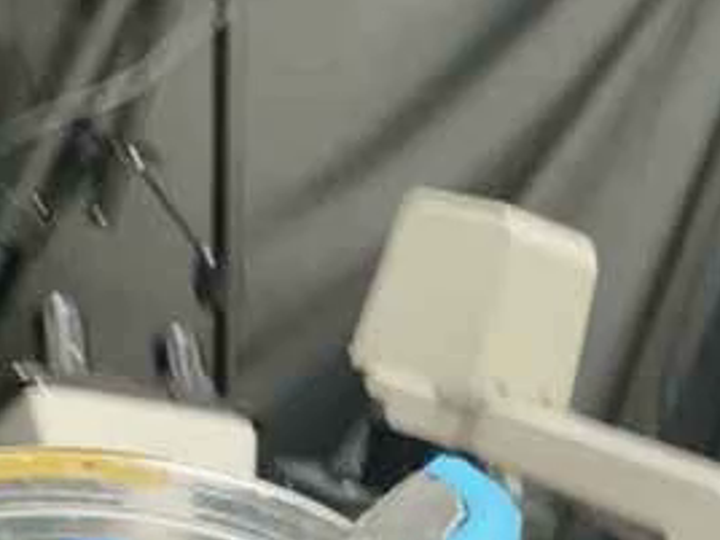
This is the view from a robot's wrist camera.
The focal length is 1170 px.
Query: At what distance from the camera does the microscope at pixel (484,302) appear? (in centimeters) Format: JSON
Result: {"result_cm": 42.6}
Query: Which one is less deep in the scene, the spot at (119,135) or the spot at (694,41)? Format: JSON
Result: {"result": "spot at (119,135)"}
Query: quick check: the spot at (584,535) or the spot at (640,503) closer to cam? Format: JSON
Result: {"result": "spot at (640,503)"}
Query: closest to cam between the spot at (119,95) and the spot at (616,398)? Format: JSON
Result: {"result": "spot at (119,95)"}
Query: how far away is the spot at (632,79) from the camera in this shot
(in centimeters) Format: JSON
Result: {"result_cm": 113.6}
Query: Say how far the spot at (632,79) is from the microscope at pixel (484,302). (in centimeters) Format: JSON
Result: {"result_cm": 76.8}
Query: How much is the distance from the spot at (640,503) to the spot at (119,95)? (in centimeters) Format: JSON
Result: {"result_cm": 58.2}
